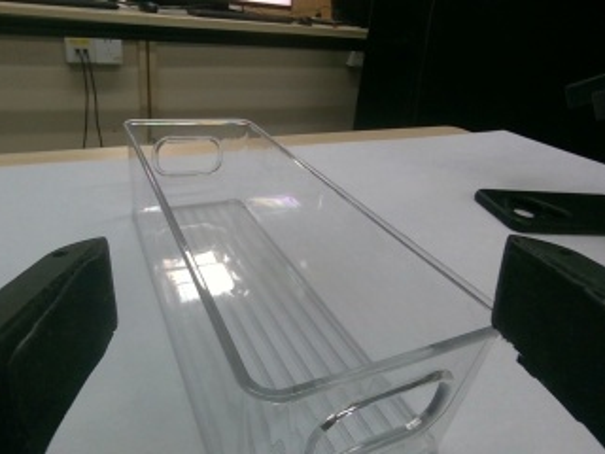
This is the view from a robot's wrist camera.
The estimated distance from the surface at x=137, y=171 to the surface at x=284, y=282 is 12 centimetres.
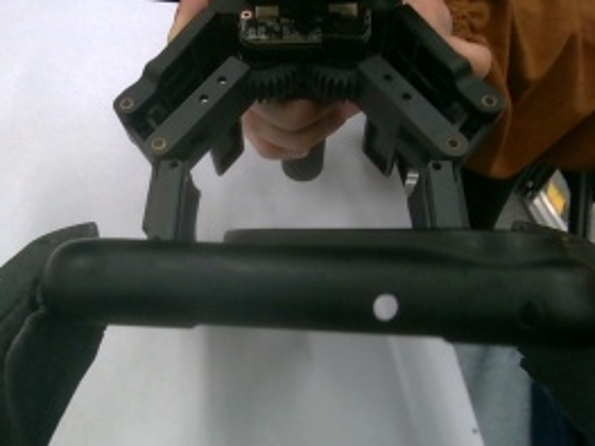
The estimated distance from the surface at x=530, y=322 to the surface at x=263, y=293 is 4 centimetres.
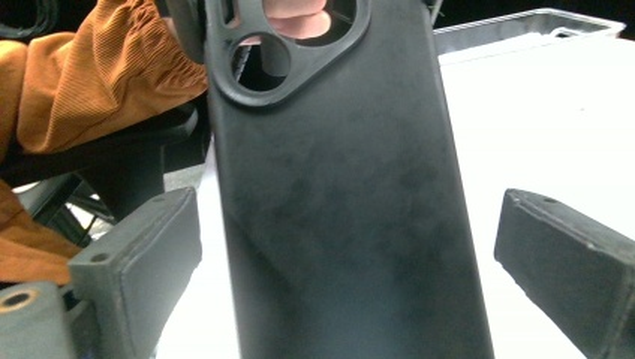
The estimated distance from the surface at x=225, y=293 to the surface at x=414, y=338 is 14 centimetres.
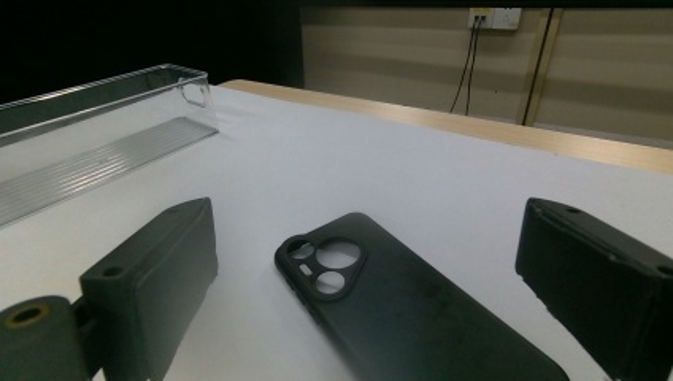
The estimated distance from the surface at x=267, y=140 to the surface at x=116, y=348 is 35 centimetres.
